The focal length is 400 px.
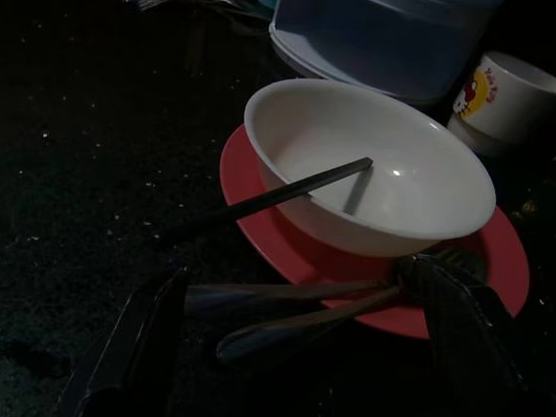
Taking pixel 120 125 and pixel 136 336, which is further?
pixel 120 125

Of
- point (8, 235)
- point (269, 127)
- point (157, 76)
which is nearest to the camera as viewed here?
point (8, 235)

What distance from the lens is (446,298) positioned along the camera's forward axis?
0.09 meters

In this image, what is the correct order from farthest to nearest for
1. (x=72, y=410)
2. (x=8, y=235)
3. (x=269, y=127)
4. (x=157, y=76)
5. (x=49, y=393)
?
1. (x=157, y=76)
2. (x=269, y=127)
3. (x=8, y=235)
4. (x=49, y=393)
5. (x=72, y=410)

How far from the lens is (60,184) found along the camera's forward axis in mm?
208

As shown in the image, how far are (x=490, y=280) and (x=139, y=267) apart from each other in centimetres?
19.9

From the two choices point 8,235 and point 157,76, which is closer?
point 8,235

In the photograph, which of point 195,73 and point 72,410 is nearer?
point 72,410

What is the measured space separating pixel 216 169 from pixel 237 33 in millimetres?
279

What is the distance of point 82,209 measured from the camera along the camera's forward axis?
20.0 centimetres

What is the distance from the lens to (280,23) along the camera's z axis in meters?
0.48

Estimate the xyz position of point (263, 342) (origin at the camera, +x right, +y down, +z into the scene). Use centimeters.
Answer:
(-0.5, 5.0, 14.9)

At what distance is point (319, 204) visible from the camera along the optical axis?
18.2 cm

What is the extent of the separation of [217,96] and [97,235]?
0.619 feet

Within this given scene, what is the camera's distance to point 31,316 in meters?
0.15

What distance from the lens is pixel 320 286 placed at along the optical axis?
185mm

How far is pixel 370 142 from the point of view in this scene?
295 millimetres

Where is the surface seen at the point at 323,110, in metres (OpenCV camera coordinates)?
(0.033, -0.072, 0.291)

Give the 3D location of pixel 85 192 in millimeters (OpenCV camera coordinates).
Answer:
(-103, -9, 210)

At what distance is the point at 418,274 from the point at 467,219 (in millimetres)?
130

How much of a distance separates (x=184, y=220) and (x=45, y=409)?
109mm

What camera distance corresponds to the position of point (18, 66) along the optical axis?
0.927 feet

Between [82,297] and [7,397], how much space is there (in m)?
0.04
